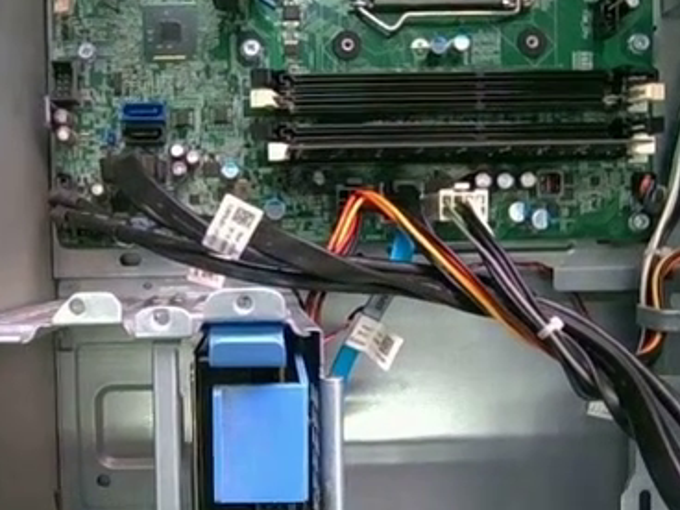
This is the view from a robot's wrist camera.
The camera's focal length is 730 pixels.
- I want to know how far the green motherboard near <209, 21> is from the camera.
- Around 29.4 cm
- Calculate the distance from the green motherboard near <209, 21> to the surface at <224, 98>.
- Around 3.2 cm
- If you measured from the camera, would the surface at <200, 346> or the surface at <376, 235> be closer?
- The surface at <200, 346>
- Depth reading at the surface at <518, 21>?
- Around 31.0 cm
- Let me check the distance from the surface at <518, 21> to the surface at <403, 377>.
- Around 15.5 cm
- Ranking the surface at <403, 377> and the surface at <376, 289> by distance from the camera, which comes out farther?
- The surface at <403, 377>
- depth from camera for the surface at <224, 98>
- Around 29.5 cm
- Find the distance between the surface at <119, 464> and the camera.
- Around 30.2 cm
